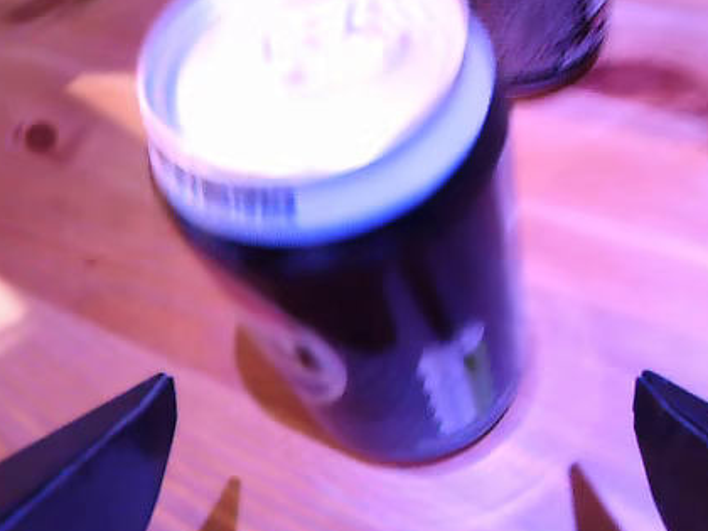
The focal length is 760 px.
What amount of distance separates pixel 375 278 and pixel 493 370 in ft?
0.19

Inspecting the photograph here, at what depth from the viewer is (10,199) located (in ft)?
0.92

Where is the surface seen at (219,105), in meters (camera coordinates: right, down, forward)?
(-0.020, -0.025, 0.117)

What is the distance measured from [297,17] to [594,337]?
12.5 cm

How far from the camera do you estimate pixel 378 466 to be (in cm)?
19.8

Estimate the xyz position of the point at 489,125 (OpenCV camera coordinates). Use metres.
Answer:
(0.022, -0.022, 0.120)

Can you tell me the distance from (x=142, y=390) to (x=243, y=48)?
0.06 meters

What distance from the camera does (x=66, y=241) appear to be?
26.3 centimetres

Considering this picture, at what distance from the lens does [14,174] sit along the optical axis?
287 mm

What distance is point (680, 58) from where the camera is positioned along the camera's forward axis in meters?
0.25

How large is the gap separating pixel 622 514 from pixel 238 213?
0.402 feet

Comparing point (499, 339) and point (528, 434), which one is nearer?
point (499, 339)

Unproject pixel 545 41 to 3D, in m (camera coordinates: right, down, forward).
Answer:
(0.059, -0.070, 0.233)

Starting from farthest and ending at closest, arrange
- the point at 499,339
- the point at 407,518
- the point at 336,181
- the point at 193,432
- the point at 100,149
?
1. the point at 100,149
2. the point at 193,432
3. the point at 407,518
4. the point at 499,339
5. the point at 336,181

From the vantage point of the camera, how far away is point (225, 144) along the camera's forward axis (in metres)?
0.11

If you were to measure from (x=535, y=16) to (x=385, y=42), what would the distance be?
0.411 ft

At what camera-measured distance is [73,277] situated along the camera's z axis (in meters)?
0.25

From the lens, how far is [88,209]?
26.9 centimetres

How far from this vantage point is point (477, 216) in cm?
12.6

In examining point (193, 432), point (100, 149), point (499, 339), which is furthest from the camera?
point (100, 149)

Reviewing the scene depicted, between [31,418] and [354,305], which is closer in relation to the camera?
[354,305]

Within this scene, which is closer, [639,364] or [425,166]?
[425,166]

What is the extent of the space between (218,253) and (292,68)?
31 millimetres
